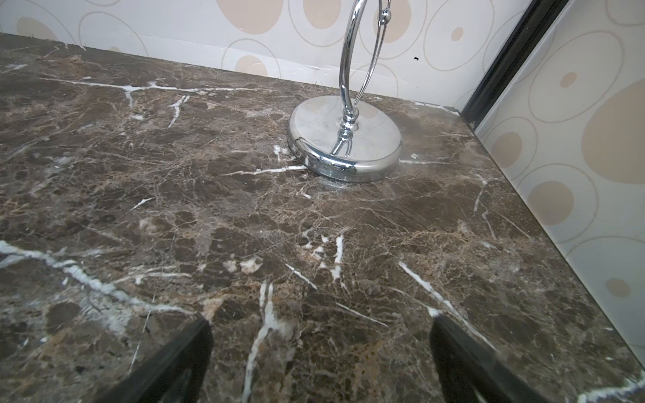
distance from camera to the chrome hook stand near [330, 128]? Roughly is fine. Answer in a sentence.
Looking through the camera, the chrome hook stand is about 0.27 m away.
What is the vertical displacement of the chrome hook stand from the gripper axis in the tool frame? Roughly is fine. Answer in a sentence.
On the wrist cam picture, the chrome hook stand is away from where the fingers aim, vertically, by 0.04 m up.
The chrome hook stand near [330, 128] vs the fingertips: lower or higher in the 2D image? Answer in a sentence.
The chrome hook stand near [330, 128] is higher in the 2D image.
